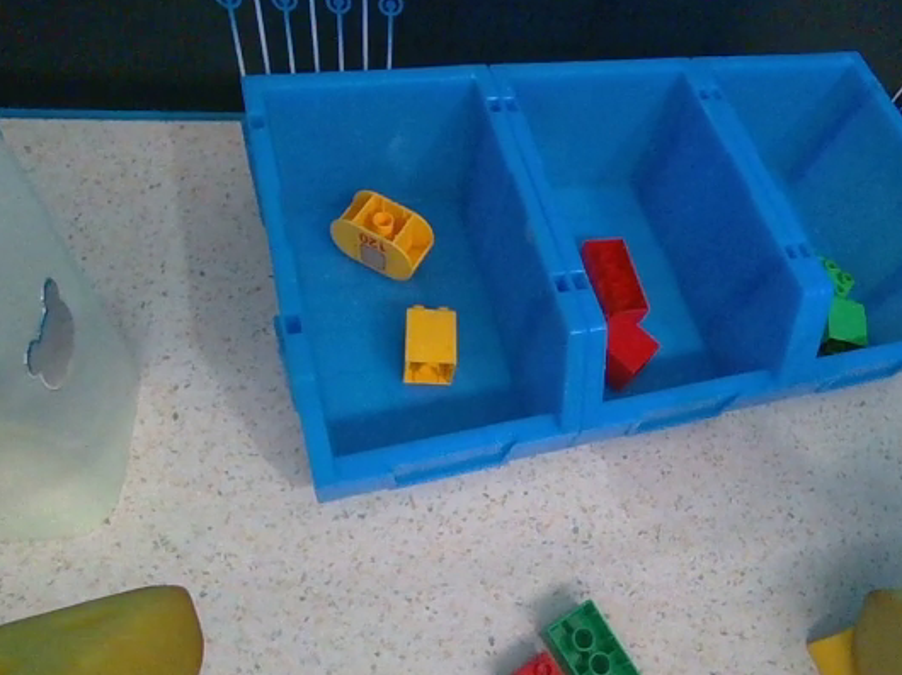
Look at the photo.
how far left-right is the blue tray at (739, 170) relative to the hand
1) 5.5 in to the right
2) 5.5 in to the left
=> 1)
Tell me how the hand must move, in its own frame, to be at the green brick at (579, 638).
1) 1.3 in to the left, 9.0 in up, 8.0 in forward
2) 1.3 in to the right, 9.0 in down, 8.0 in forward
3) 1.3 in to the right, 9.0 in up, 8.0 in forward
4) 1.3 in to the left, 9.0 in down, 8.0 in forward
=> 2)
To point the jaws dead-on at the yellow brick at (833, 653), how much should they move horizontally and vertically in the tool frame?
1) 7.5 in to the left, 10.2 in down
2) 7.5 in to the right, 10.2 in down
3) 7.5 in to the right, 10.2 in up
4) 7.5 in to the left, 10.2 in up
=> 2)
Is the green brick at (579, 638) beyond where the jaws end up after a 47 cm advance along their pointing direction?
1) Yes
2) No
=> 2)
